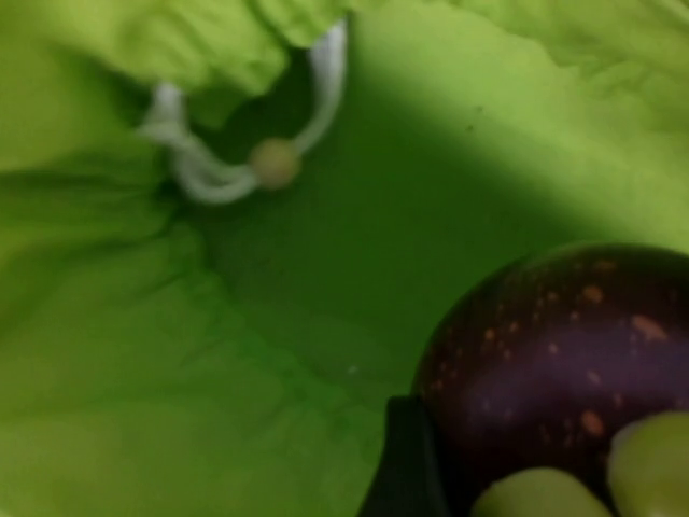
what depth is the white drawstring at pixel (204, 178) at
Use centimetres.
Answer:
19.3 centimetres from the camera.
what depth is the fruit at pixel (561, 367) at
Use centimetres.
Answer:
9.5 centimetres from the camera.
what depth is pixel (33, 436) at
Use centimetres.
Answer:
17.3 centimetres from the camera.
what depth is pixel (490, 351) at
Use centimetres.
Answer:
10.1 centimetres from the camera.
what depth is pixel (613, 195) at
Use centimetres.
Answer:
18.6 centimetres from the camera.
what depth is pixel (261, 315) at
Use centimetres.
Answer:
22.5 centimetres from the camera.
